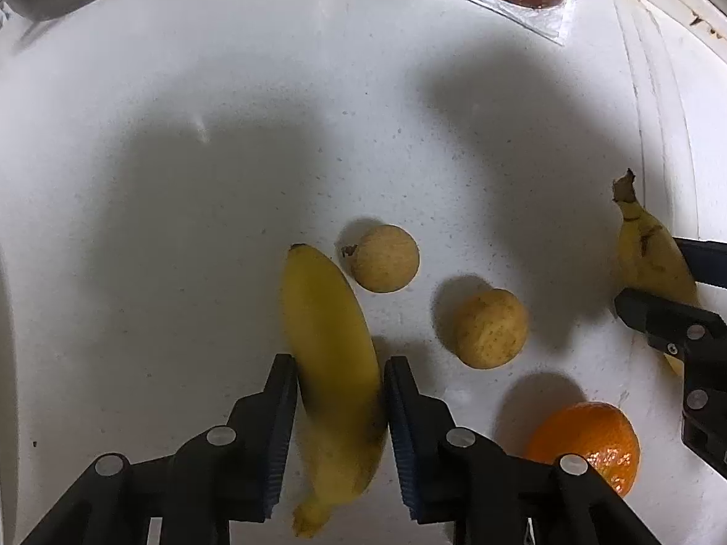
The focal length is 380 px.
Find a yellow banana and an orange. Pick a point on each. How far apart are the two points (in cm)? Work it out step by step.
Yellow banana: pixel (325, 329), depth ≈ 10.9 cm
Orange: pixel (596, 432), depth ≈ 9.4 cm
Difference in the image plane ≈ 9.4 cm
Depth difference = 10.9 - 9.4 = 1.5 cm
Total distance = √(difference in the image plane² + depth difference²) = √(9.4² + 1.5²) = 9.5 cm
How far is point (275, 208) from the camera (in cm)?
14.6
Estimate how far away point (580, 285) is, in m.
0.137
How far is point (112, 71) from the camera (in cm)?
16.8
